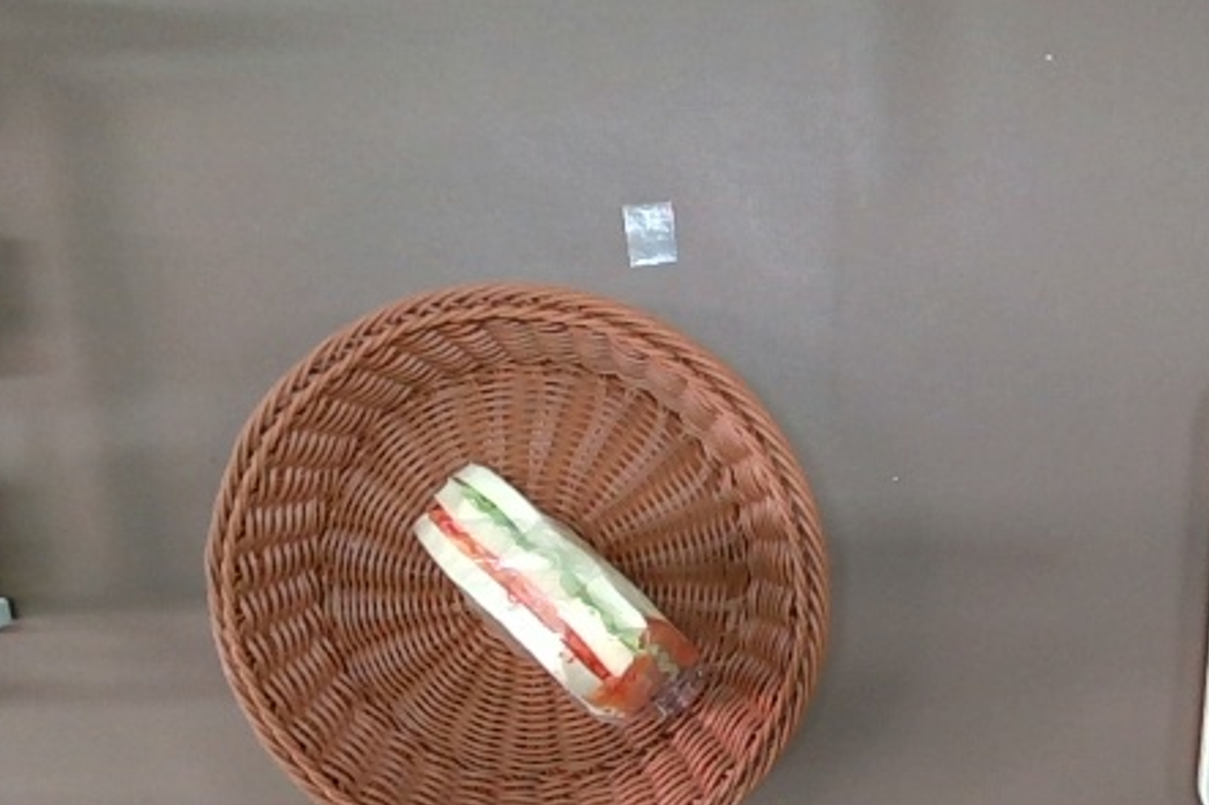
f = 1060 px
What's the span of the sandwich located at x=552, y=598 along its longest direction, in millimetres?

It's 164 mm long.

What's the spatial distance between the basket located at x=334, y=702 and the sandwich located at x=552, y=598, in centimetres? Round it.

About 16 cm.

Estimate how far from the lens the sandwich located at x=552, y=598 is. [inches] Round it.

18 in from the camera.

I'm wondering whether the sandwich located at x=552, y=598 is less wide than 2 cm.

no

